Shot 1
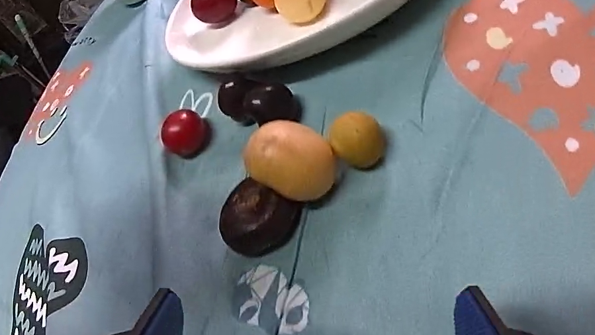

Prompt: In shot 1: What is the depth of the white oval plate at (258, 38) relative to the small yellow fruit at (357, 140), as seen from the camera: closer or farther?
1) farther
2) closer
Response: 1

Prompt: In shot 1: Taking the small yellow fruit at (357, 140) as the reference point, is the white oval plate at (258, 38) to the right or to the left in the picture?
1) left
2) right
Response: 1

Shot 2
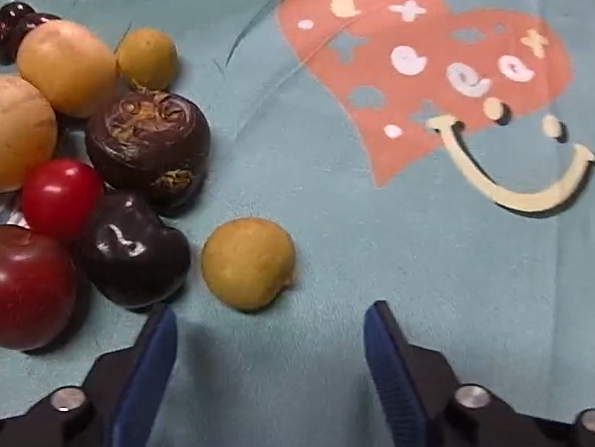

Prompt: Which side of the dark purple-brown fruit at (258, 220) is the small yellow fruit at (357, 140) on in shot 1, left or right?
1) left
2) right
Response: 2

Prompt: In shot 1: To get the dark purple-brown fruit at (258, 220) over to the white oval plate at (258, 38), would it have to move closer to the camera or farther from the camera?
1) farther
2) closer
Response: 1

